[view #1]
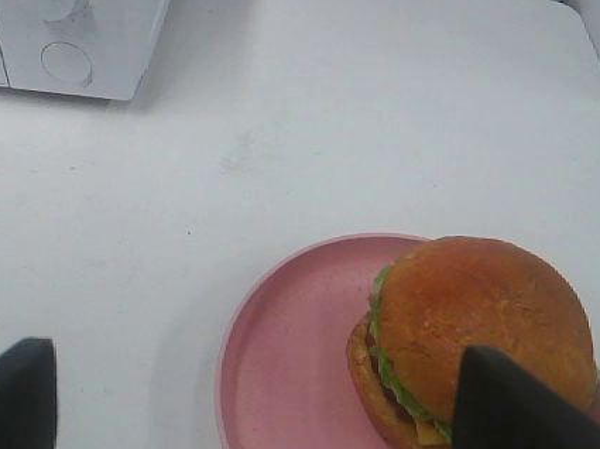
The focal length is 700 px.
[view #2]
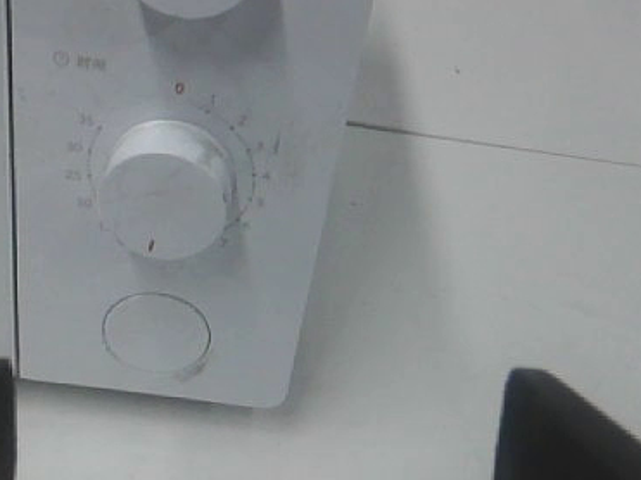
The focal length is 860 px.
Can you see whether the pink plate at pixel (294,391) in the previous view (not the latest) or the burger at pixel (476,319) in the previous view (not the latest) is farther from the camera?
pink plate
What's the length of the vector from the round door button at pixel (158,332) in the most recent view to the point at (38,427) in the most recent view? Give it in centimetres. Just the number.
5.8
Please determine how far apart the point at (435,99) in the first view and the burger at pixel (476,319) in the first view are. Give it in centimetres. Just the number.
29.9
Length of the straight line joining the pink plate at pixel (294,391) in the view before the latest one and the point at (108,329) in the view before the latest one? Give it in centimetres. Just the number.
11.4
